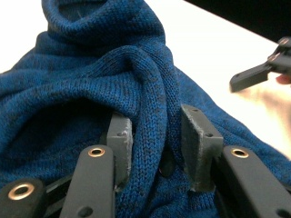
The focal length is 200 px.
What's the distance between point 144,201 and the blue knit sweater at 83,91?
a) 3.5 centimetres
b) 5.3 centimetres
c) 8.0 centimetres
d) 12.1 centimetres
b
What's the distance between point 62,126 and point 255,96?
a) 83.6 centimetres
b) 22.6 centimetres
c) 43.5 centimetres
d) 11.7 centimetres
b
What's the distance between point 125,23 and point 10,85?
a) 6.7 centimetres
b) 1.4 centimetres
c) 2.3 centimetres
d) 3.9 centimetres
a
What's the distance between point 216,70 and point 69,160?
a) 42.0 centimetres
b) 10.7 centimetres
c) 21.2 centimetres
c
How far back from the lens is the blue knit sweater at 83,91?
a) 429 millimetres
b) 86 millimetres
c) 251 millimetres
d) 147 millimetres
b
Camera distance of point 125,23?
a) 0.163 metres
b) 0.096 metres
b
